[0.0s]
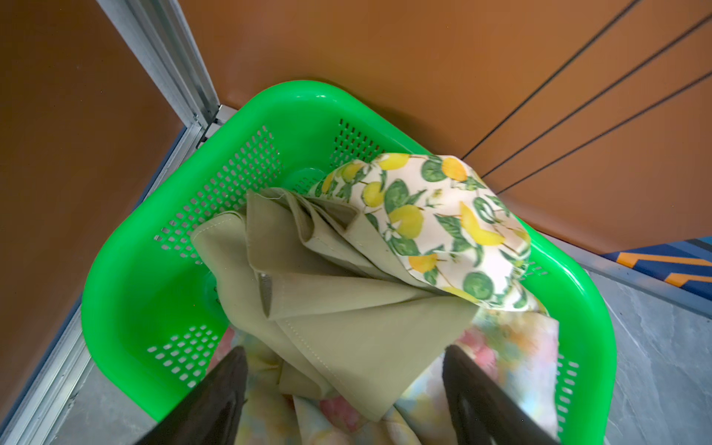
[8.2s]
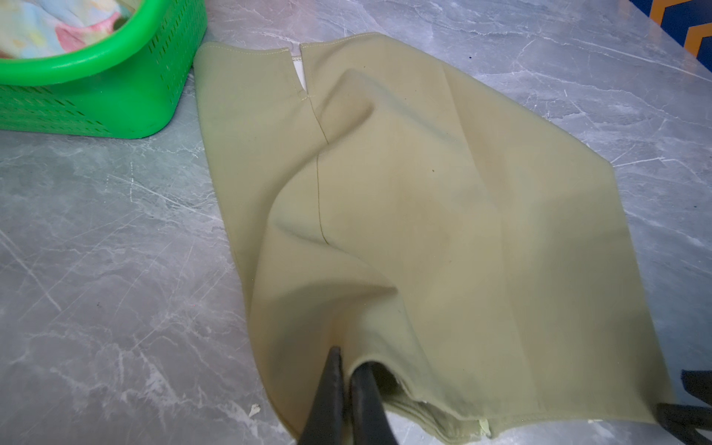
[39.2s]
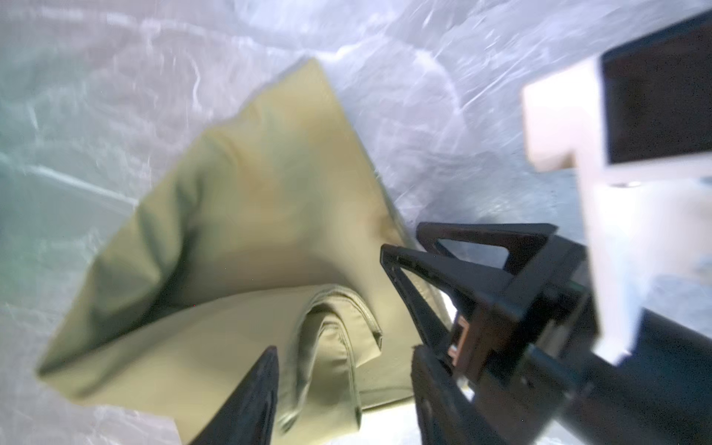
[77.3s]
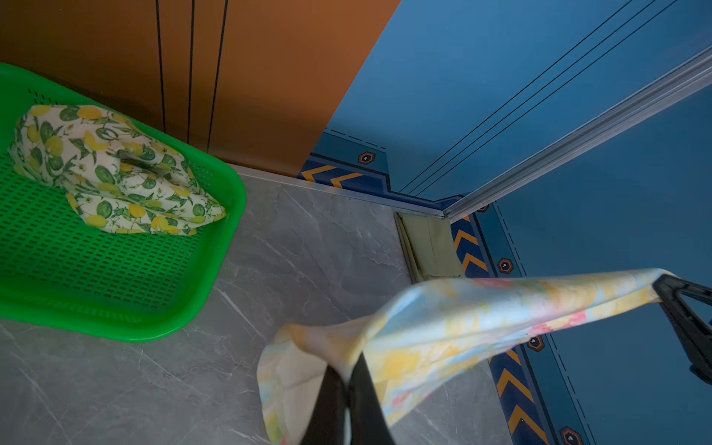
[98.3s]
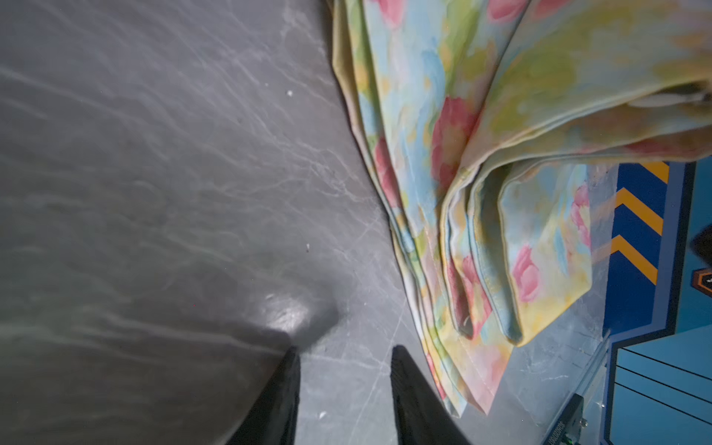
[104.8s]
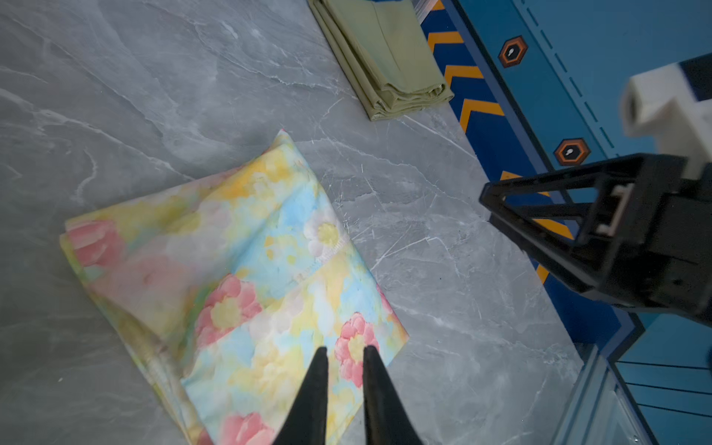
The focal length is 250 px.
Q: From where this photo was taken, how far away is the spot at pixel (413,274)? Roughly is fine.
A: About 12 inches from the camera.
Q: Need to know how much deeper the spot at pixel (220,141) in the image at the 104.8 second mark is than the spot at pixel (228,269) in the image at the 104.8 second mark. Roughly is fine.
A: Depth difference is 3 inches.
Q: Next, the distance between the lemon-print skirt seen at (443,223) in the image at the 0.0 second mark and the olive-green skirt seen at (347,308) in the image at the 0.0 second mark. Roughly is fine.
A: It comes to 3 inches.
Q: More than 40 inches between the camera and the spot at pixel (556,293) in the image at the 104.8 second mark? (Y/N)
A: N.
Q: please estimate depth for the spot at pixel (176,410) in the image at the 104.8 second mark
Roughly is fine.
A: 6 inches.
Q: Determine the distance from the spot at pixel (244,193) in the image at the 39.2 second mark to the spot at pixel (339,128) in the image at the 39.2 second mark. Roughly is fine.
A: About 3 inches.
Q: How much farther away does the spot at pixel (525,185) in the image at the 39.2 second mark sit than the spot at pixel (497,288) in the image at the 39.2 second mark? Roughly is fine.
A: It's 3 inches deeper.
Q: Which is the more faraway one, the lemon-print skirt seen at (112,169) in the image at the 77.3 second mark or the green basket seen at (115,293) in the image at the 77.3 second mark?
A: I'd go with the green basket.
